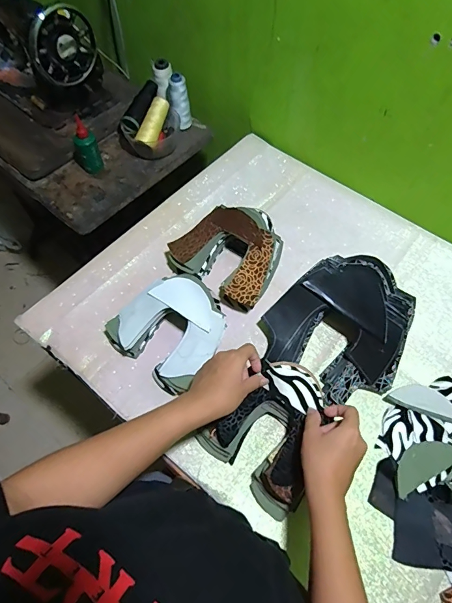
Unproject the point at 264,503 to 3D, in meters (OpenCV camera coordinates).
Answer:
(0.049, 0.262, 0.502)

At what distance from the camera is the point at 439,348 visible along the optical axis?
60.5cm

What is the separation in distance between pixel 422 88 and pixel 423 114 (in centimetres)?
3.9

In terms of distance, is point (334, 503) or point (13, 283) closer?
point (334, 503)

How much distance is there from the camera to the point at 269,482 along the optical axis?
0.47 metres

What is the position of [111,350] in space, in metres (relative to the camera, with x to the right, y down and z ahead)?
(-0.182, 0.077, 0.614)

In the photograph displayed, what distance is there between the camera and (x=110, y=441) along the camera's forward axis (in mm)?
397

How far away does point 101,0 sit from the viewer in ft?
2.86

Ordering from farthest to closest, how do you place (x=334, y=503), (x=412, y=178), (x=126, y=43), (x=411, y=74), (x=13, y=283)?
(x=13, y=283) > (x=126, y=43) > (x=412, y=178) > (x=411, y=74) > (x=334, y=503)

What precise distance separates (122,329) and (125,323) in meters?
0.01

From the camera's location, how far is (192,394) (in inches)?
17.99

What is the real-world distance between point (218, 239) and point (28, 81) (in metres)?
0.68

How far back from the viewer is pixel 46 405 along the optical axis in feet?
4.43

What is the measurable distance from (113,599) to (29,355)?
1372 millimetres

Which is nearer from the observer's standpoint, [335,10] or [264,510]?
[264,510]

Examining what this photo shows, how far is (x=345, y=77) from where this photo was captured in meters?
0.63

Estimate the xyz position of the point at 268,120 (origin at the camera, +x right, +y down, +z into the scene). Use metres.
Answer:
(0.088, -0.377, 0.809)

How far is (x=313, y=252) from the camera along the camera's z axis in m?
0.71

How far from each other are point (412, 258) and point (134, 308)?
0.49m

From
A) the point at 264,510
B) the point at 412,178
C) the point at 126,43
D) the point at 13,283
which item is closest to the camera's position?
the point at 264,510

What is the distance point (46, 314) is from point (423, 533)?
0.62 metres

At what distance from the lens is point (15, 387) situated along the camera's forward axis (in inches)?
51.86

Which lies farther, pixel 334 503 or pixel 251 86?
pixel 251 86
